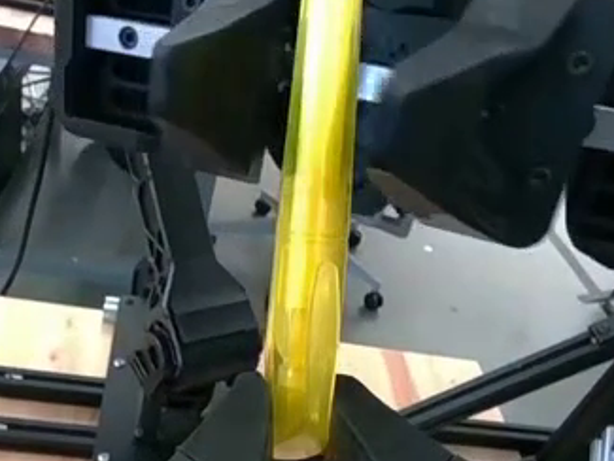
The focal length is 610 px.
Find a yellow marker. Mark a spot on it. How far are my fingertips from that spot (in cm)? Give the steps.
Where the fingertips would meet: at (307, 410), depth ≈ 11.0 cm
Yellow marker: at (314, 221), depth ≈ 8.9 cm
Ahead = object depth - fingertip depth = 8.9 - 11.0 = -2.1 cm
Right of the fingertips ≈ -0.1 cm
Down from the fingertips ≈ -3.1 cm
Straight-line distance = √(ahead² + right² + down²) = √((-2.1)² + (-0.1)² + (-3.1)²) = 3.7 cm
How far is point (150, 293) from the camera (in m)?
0.46
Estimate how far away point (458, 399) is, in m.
0.51
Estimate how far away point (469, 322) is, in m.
1.96
